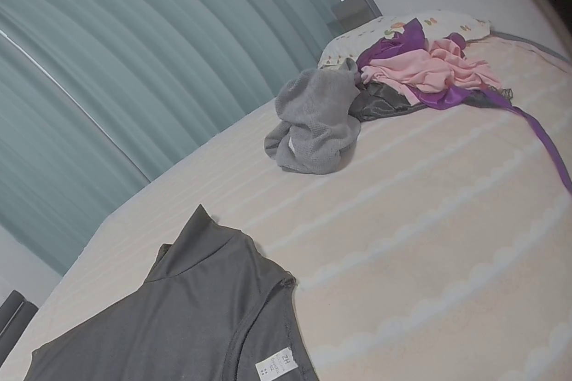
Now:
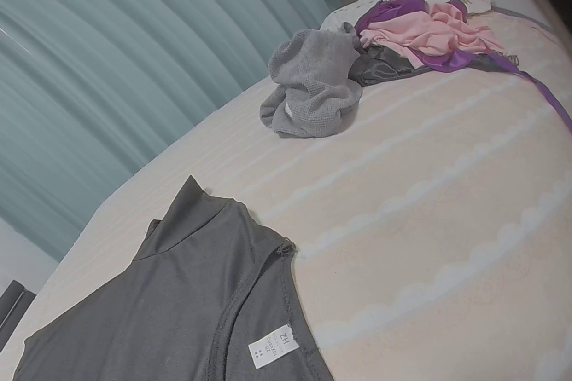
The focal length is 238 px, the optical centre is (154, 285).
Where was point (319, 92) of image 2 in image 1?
[321, 133]
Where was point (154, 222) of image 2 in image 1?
[165, 246]
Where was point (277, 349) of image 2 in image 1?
[280, 368]
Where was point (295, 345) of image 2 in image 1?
[295, 365]
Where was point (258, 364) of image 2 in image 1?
[264, 380]
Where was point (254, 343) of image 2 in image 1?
[260, 362]
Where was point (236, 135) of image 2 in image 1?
[240, 163]
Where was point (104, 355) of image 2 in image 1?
[120, 371]
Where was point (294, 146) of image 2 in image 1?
[295, 182]
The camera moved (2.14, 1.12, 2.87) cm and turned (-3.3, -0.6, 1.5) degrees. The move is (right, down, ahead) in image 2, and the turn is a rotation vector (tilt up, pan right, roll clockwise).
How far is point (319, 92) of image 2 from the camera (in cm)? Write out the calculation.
Match in image 1: (321, 133)
Lens distortion: too large to triangulate
Depth by eye: about 20.9 cm
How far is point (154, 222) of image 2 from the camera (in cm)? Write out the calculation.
Match in image 1: (165, 246)
Lens distortion: small
Corrected for the turn = (165, 246) rotated by (3.3, 0.6, -1.5) degrees = (166, 231)
Disparity in x = 166 - 154 = 12 px
Pixels from centre = 166 - 154 = 12 px
Depth = (focal length * move right - pixels from centre * move ahead) / disparity = (238 * 2.14 - 12 * 2.87) / 12 = (509.32 - 34.44) / 12 = 474.88 / 12 = 39.6 cm
